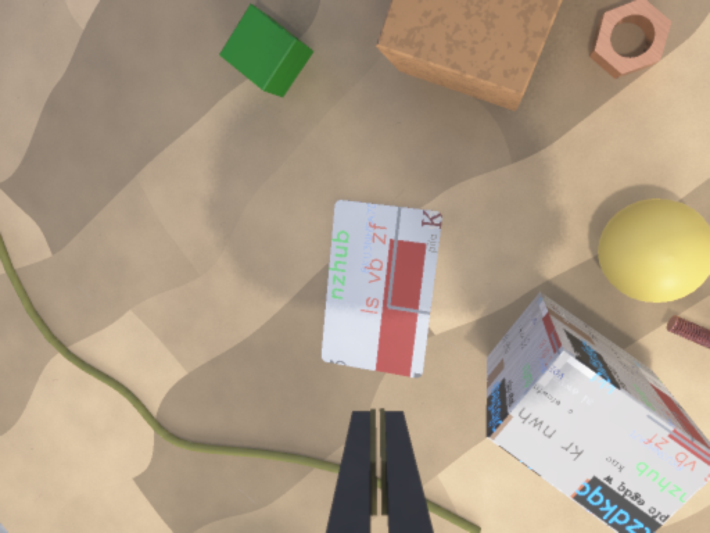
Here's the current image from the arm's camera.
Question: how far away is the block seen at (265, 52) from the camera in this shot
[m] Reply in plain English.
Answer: Its depth is about 0.248 m.

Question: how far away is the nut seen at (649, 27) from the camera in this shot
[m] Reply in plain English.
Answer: Its depth is about 0.227 m.

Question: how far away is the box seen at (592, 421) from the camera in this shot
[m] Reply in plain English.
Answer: Its depth is about 0.184 m.

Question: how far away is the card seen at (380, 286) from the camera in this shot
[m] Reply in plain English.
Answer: Its depth is about 0.281 m.

